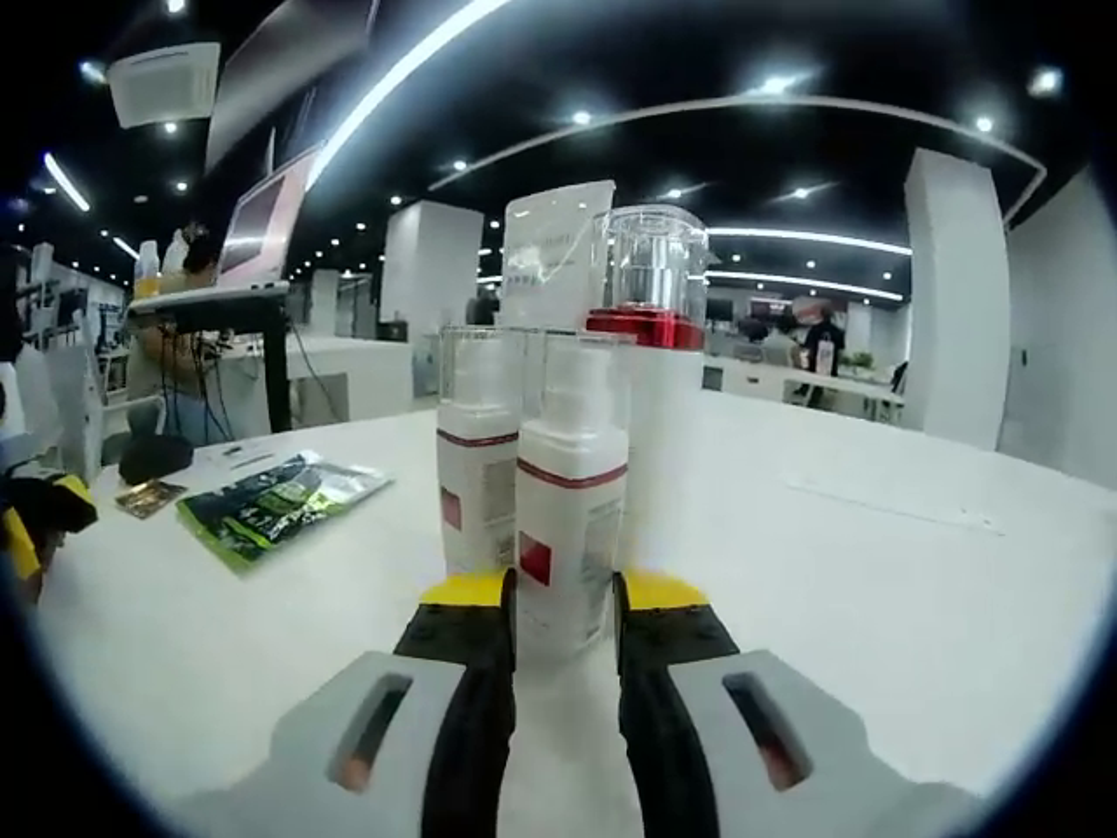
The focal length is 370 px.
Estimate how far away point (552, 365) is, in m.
0.101
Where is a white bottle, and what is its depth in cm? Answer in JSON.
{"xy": [571, 467], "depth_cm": 9.7}
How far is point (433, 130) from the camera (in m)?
2.562
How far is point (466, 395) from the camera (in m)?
0.128
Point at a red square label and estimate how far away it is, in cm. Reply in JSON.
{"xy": [533, 554], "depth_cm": 10.7}
